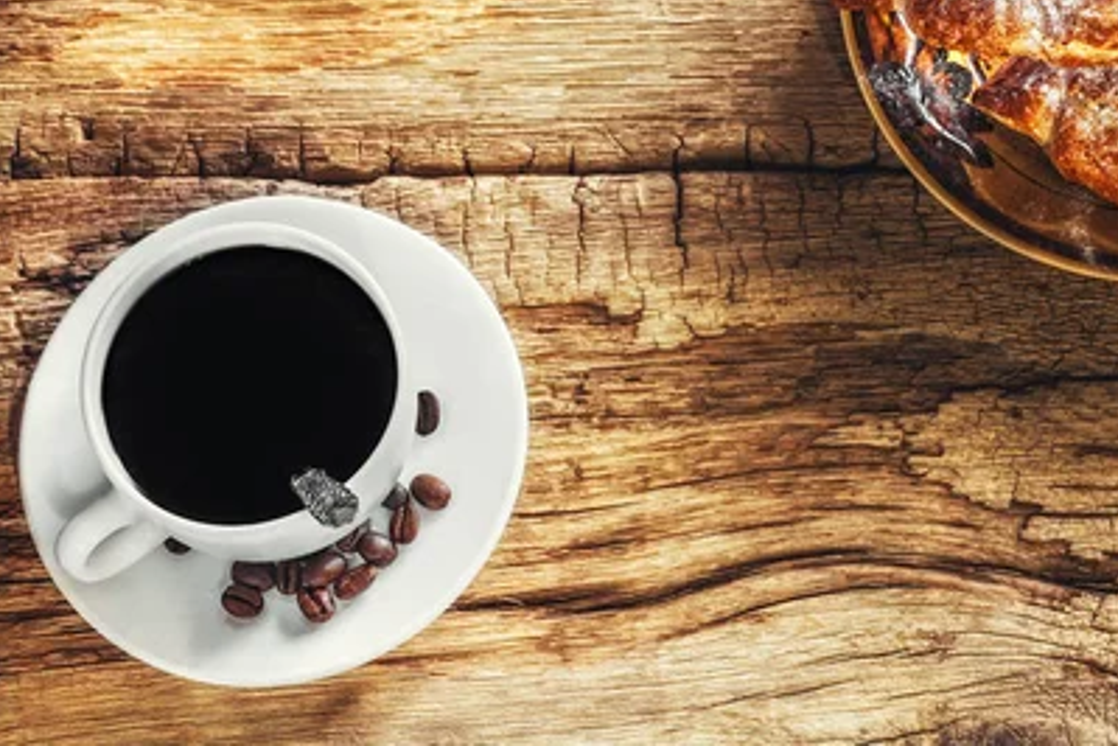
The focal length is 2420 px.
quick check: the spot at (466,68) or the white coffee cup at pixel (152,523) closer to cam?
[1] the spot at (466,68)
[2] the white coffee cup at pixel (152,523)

2

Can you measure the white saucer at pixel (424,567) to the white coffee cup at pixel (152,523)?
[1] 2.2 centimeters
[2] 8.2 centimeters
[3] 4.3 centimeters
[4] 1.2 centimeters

2

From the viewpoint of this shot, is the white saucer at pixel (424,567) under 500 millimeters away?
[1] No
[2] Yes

1

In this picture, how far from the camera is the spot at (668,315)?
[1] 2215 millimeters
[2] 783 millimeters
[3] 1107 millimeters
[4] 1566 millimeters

2

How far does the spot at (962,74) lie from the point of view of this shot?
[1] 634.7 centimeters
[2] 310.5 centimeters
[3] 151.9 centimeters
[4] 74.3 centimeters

4

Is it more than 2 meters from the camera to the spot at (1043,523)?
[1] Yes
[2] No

2

